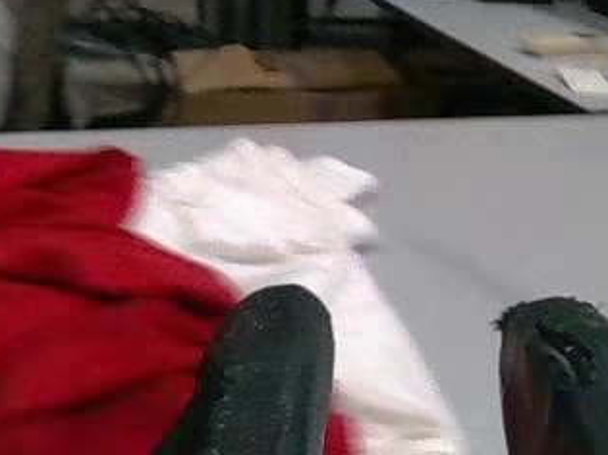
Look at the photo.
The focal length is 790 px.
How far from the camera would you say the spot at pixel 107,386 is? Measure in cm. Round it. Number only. 22
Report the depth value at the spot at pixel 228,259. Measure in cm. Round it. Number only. 44
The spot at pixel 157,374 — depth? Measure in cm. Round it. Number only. 23
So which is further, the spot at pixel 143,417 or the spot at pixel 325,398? spot at pixel 143,417
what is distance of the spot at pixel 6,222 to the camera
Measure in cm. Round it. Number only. 35
